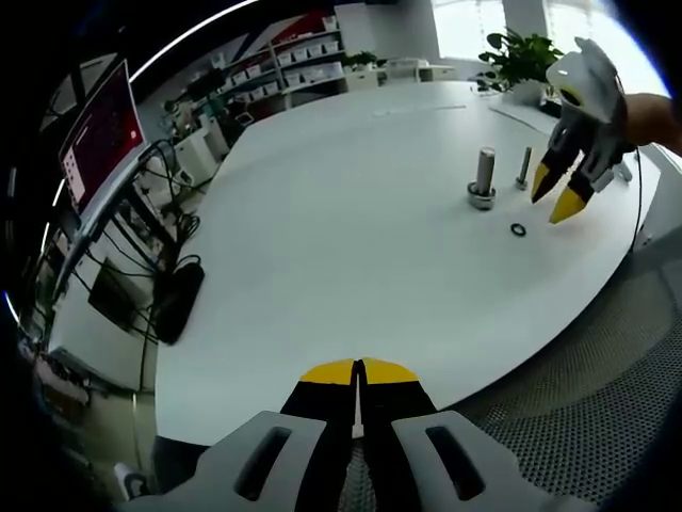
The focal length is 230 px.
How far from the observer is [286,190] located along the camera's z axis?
33.3cm

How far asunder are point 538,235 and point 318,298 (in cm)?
24.4

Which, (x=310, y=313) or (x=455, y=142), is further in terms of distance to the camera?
(x=455, y=142)

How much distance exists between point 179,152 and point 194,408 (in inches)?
141.68

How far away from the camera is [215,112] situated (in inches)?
104.27

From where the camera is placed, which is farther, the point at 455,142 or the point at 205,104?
the point at 205,104

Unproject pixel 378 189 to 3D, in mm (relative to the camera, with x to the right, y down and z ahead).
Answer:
(34, -90, 281)

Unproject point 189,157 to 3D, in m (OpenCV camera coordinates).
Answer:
(-2.369, -1.473, 2.373)

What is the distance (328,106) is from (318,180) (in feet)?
2.013

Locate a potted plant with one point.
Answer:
[519, 53]

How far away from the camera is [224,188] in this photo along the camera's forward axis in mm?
417

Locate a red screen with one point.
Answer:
[102, 140]

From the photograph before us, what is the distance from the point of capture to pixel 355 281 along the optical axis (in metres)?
0.201

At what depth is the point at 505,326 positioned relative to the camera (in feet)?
0.467

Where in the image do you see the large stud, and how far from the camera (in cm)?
(485,177), 20.0 cm

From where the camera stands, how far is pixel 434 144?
34.1 cm

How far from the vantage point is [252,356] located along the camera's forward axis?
172 millimetres

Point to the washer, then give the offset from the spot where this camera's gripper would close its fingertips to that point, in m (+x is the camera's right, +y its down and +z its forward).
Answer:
(518,228), offset (0.184, -0.083, 0.071)

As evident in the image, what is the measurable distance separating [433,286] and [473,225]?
0.292 ft

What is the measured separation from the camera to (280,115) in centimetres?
81.6

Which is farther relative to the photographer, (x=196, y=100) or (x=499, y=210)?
(x=196, y=100)
